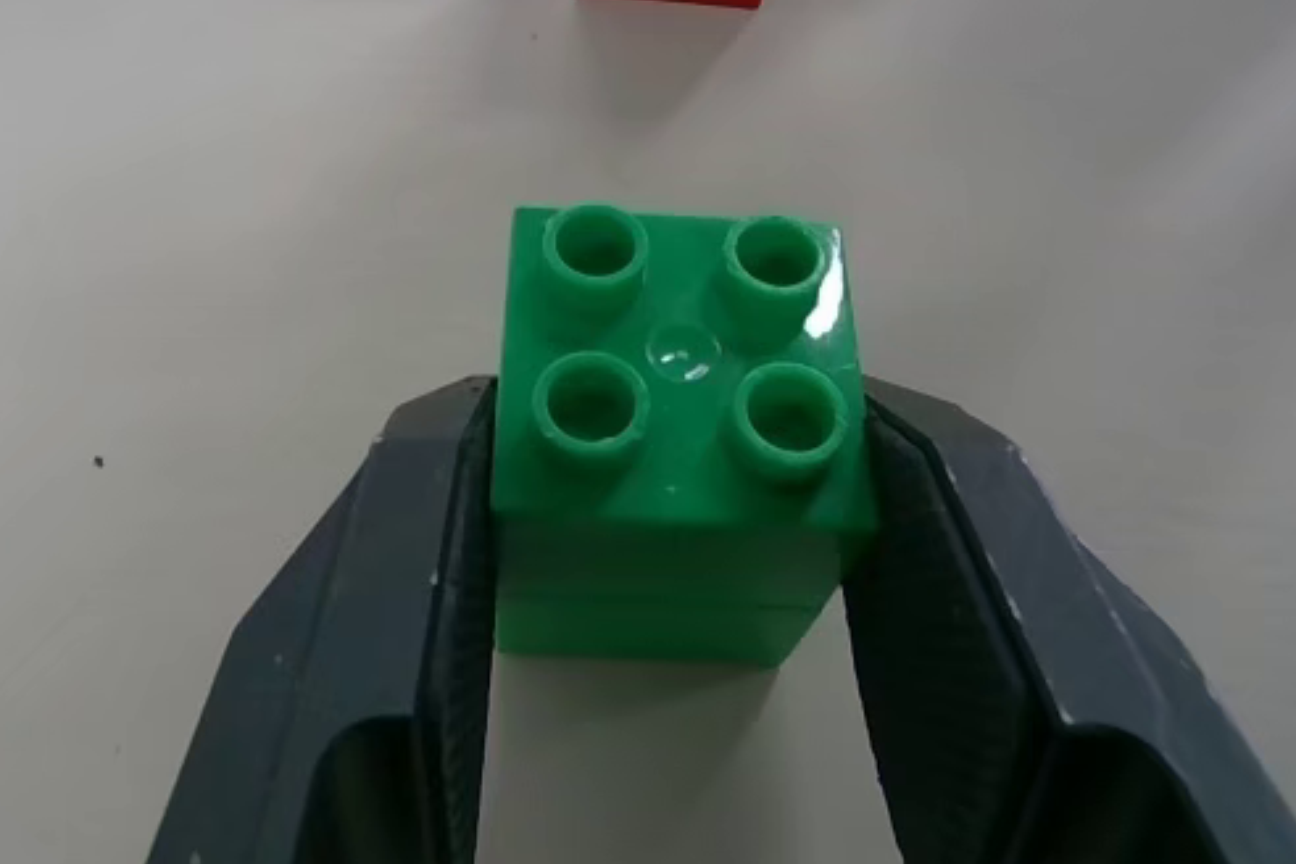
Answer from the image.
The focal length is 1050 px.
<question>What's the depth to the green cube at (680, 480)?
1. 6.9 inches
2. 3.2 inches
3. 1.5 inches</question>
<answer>2</answer>
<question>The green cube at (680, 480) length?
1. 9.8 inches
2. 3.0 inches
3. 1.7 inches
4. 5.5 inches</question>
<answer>3</answer>
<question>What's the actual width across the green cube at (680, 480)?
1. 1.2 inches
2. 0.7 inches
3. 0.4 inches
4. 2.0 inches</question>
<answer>1</answer>
